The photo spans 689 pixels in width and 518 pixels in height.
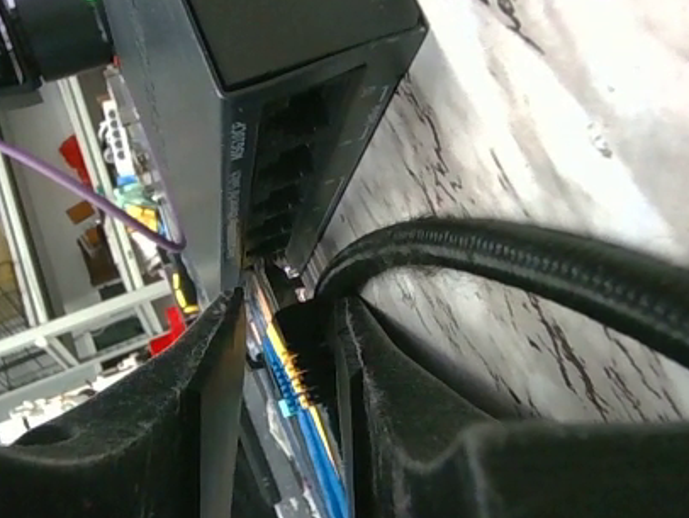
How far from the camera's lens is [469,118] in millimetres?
74

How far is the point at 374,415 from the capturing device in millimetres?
83

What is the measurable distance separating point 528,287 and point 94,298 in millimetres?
2399

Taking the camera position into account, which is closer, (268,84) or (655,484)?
(655,484)

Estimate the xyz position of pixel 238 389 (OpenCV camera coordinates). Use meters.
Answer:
(-0.022, 0.027, 0.137)

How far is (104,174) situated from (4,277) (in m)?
0.494

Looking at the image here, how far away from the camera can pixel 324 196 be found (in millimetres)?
121

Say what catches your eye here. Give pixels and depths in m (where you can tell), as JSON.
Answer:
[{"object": "blue cable", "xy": [324, 496]}, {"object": "black braided cable", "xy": [586, 284]}, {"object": "black plug", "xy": [308, 326], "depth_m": 0.149}]

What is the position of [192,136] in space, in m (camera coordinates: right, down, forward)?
(-0.023, -0.019, 0.101)

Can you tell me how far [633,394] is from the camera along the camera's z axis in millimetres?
66

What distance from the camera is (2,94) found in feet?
1.409

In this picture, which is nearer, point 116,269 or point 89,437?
point 89,437

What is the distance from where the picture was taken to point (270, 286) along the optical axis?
0.514 feet

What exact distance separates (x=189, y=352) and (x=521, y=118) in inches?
2.56

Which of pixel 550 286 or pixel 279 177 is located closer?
pixel 550 286

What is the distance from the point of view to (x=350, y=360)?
0.340ft

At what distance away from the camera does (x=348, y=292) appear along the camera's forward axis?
0.461 ft
